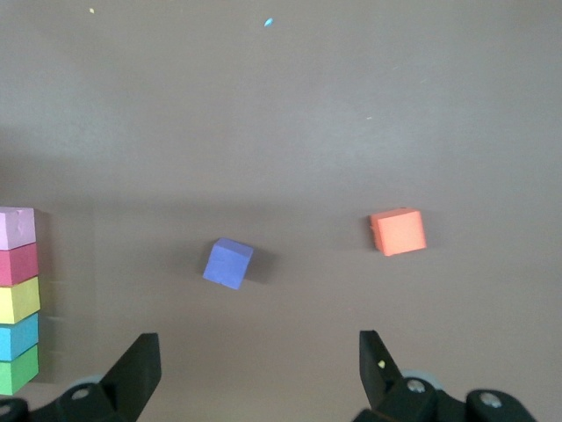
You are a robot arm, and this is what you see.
Is the cube at pixel column 229, row 259 right of the gripper or left of it?
Left
how much further does the gripper need to advance to be level with the cube at pixel column 229, row 259
Round it.
Approx. 37 centimeters
